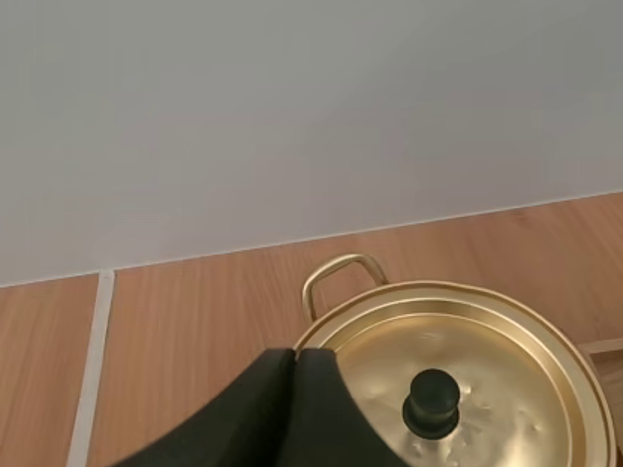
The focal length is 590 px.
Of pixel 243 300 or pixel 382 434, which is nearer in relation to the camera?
pixel 382 434

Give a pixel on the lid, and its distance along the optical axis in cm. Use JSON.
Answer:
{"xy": [509, 365], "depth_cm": 30.6}

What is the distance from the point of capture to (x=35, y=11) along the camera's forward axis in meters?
0.326

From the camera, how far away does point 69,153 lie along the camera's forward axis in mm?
400

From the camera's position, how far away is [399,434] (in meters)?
0.284

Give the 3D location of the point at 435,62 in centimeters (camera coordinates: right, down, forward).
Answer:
(8.0, -11.1, 37.2)

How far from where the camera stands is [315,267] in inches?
18.28

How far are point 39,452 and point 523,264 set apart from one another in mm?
359

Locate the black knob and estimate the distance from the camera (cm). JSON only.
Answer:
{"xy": [435, 403], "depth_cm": 26.8}

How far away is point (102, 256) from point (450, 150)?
0.283m

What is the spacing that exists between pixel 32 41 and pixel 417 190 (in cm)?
27.8

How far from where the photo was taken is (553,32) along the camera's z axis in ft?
1.190

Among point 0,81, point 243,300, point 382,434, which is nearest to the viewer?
point 382,434

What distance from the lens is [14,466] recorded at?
384 millimetres

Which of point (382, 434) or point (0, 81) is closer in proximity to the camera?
point (382, 434)

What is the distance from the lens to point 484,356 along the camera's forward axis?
311 millimetres

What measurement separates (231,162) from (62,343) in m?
0.185

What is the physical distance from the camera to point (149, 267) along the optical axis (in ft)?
1.596

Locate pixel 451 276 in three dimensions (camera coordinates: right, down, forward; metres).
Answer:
(0.107, 0.033, 0.441)
